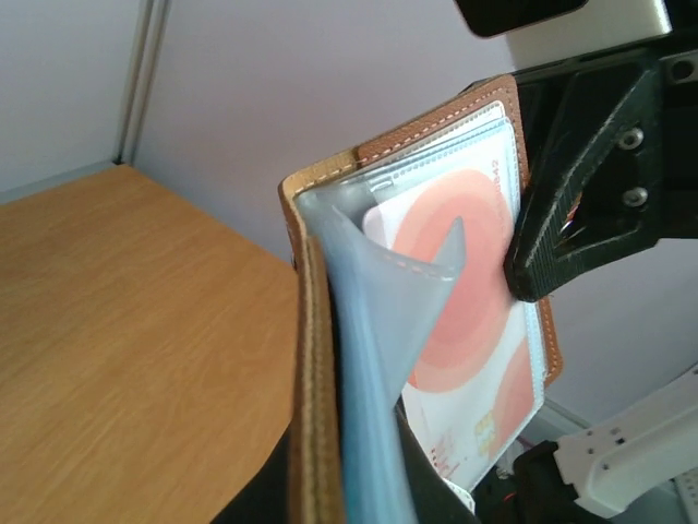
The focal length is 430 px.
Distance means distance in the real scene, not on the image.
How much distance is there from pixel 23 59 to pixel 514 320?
2.067 feet

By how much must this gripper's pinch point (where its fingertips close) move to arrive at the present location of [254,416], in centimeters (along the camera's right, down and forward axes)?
(-10.3, 14.4, 38.6)

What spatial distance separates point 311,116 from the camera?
25.36 inches

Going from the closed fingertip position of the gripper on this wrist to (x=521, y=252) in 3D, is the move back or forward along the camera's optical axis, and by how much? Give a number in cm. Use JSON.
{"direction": "forward", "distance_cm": 1.9}

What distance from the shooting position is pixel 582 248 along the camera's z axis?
129 millimetres

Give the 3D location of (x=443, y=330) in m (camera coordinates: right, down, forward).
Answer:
(0.024, 0.018, 0.106)

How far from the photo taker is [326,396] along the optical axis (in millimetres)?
66

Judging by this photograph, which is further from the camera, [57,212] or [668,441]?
[57,212]

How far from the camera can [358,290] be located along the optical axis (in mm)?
78

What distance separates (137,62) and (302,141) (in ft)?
0.944

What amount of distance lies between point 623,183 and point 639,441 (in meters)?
0.342

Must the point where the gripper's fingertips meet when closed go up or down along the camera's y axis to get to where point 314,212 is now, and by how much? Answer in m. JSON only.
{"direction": "up", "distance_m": 0.043}

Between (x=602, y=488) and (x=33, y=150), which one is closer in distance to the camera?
(x=602, y=488)

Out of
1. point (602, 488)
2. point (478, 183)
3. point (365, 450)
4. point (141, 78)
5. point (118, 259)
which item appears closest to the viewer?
point (365, 450)

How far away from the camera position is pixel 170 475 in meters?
0.396

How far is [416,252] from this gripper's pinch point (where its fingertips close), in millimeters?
38

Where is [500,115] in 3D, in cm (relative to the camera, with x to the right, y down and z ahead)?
(4.0, -3.7, 10.9)

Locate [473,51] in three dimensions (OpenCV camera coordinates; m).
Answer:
(0.166, -0.267, 0.548)

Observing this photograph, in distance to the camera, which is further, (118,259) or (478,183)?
(118,259)

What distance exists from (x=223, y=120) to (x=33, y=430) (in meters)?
0.494

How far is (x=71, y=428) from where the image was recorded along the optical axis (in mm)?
388

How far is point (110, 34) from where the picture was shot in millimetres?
600

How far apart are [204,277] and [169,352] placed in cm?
14.3

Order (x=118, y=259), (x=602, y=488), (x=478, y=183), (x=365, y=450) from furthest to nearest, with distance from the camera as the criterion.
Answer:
(x=118, y=259) > (x=602, y=488) > (x=478, y=183) > (x=365, y=450)

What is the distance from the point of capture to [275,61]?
624mm

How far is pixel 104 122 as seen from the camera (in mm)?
683
